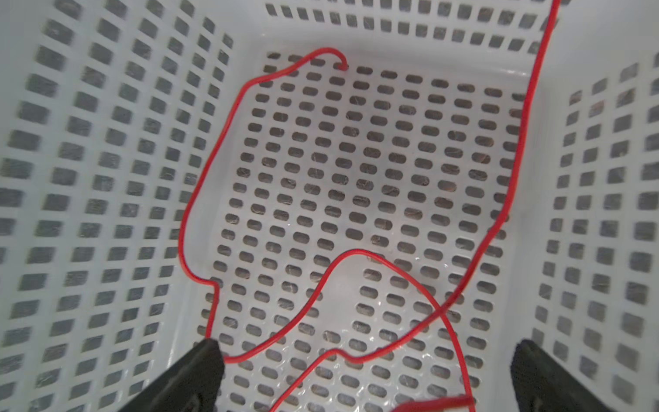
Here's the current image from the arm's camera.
Estimate the distance from the camera to the point at (328, 58). Round it.
Answer:
About 19 cm.
Estimate the distance from the camera to the point at (544, 249). Round it.
Answer:
About 15 cm.
Estimate the distance from the camera to the point at (265, 260). Round it.
Answer:
About 19 cm.
